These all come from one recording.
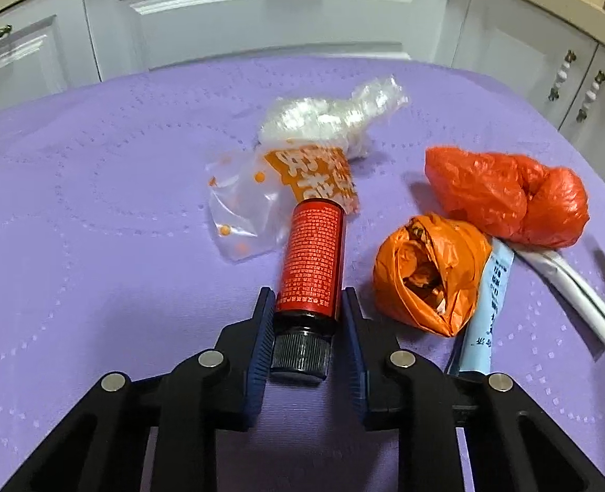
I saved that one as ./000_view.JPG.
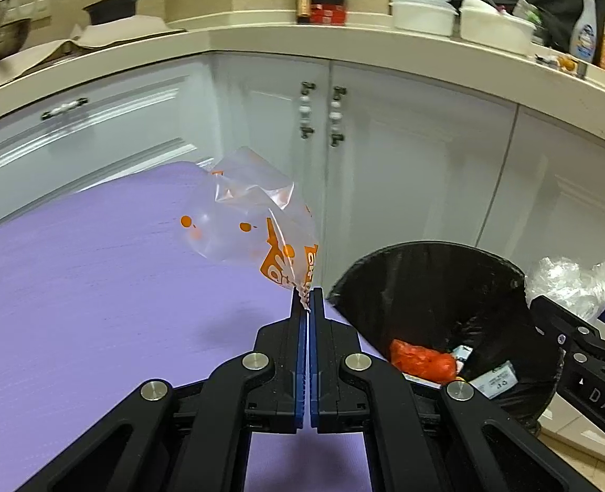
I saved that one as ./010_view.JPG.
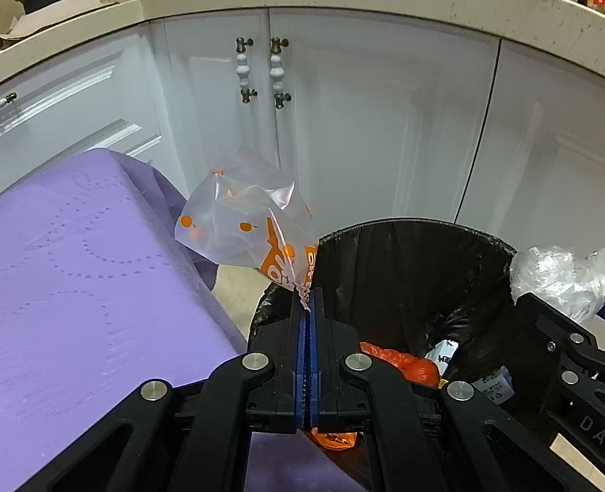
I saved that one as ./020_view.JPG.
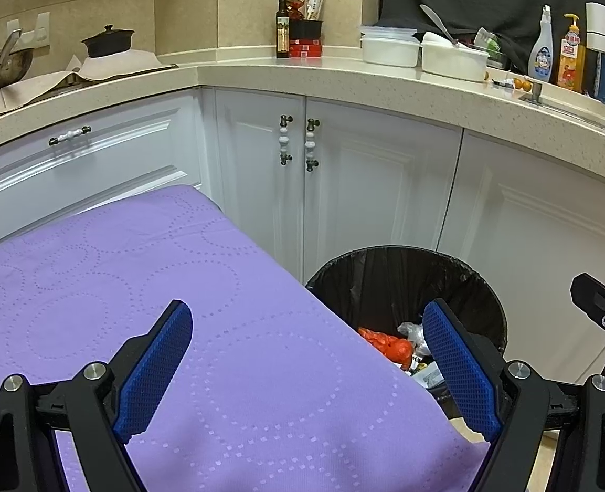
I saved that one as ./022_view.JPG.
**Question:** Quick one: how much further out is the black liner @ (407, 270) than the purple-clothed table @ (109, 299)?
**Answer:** 209mm

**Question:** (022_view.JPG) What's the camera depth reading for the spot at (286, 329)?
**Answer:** 277mm

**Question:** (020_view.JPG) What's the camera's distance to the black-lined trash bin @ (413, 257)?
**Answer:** 329mm

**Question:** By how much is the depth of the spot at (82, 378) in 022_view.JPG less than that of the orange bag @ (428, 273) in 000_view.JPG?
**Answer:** 50mm

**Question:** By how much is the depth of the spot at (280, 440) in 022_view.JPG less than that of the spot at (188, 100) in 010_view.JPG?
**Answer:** 573mm

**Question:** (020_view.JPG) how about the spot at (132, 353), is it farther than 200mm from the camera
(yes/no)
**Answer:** no

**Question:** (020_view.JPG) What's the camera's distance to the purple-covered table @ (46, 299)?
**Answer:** 169mm

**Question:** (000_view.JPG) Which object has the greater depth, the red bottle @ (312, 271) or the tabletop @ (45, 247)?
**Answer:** the tabletop

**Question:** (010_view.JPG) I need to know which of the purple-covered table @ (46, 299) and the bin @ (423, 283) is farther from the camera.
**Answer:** the bin

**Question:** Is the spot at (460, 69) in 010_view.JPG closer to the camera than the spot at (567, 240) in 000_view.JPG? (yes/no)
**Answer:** no

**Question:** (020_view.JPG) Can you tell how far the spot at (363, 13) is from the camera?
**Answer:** 320mm

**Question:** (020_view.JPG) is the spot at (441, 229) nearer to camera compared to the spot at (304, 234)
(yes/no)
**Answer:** no

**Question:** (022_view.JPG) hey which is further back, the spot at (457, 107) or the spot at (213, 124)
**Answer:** the spot at (213, 124)

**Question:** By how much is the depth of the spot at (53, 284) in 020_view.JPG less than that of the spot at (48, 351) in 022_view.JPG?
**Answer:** 49mm

